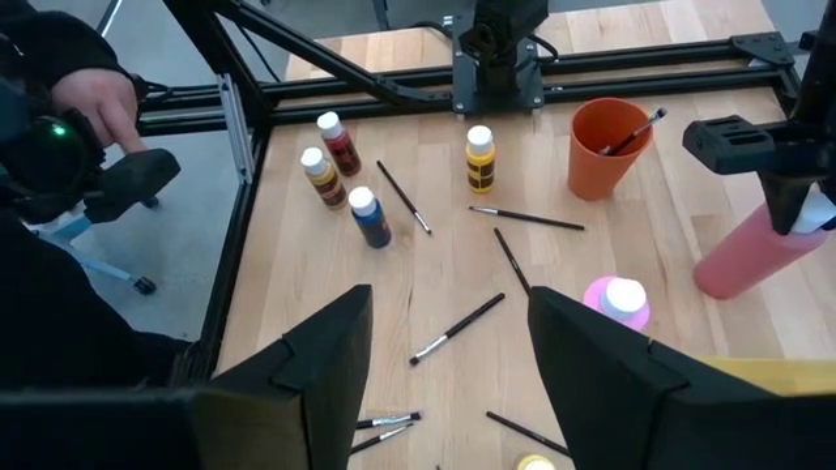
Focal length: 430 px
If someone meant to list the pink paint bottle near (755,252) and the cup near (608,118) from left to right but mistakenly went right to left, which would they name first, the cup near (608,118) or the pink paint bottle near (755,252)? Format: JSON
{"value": "the pink paint bottle"}

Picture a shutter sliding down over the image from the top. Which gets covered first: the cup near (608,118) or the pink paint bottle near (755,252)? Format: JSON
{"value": "the cup"}

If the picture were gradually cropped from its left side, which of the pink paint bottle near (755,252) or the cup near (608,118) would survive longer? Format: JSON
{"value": "the pink paint bottle"}

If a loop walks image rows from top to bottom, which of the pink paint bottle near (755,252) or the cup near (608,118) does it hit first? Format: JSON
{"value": "the cup"}

